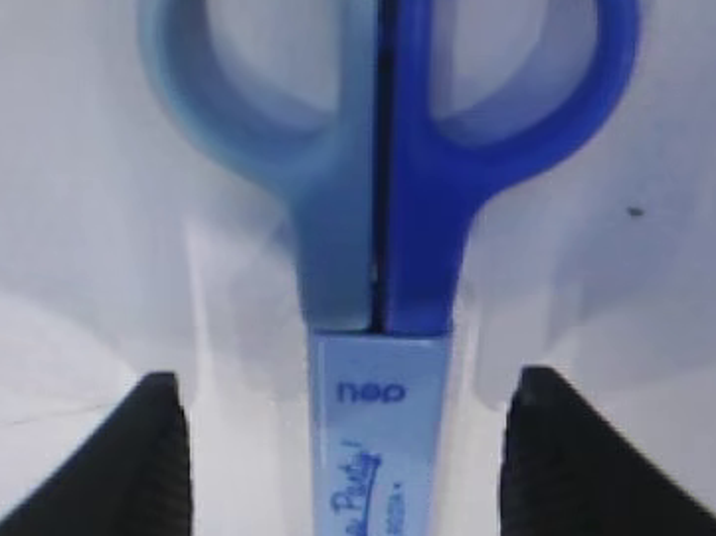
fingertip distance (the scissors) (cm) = 2.6
